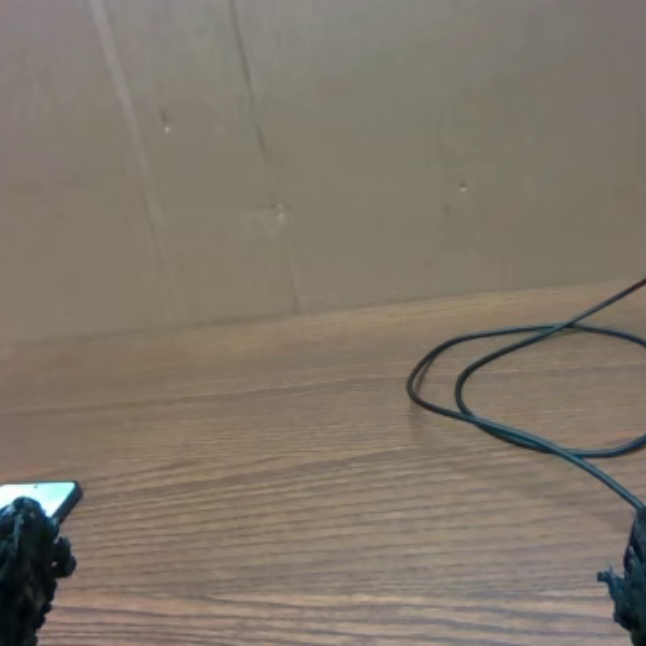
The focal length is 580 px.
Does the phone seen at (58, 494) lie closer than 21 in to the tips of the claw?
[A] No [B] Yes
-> B
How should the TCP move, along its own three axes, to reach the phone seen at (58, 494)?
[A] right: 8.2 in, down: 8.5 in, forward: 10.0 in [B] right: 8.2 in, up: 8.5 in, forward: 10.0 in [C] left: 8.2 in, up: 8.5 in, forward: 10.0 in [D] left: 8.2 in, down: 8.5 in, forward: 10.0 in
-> D
